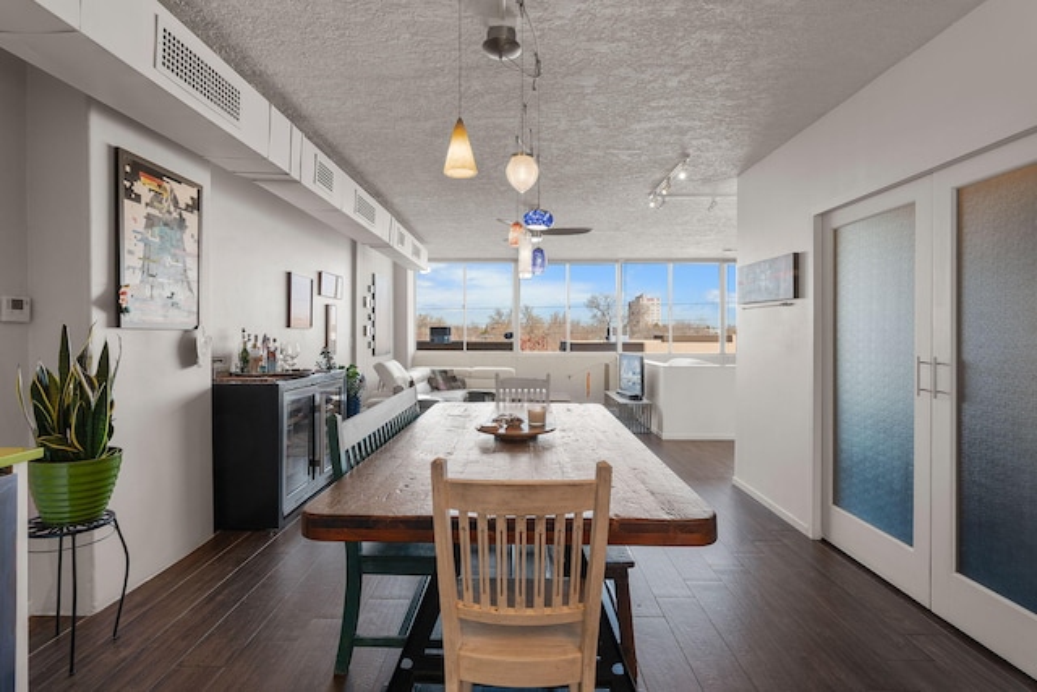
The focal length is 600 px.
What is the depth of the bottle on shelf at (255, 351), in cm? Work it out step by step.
Endpoints: (255, 334), (256, 373)
True size ≈ 27.4 cm
Size in pixels = √((256 − 255)² + (373 − 334)²) = 39 px
Depth = focal length × true size / size in pixels = 600 × 27.4 / 39 = 421.5 cm
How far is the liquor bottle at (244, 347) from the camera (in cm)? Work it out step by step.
Endpoints: (244, 327), (243, 373)
True size ≈ 31.0 cm
Size in pixels = √((244 − 243)² + (373 − 327)²) = 46 px
Depth = focal length × true size / size in pixels = 600 × 31.0 / 46 = 404.3 cm
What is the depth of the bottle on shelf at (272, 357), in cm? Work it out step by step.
Endpoints: (272, 338), (271, 373)
True size ≈ 25.8 cm
Size in pixels = √((272 − 271)² + (373 − 338)²) = 35 px
Depth = focal length × true size / size in pixels = 600 × 25.8 / 35 = 442.3 cm
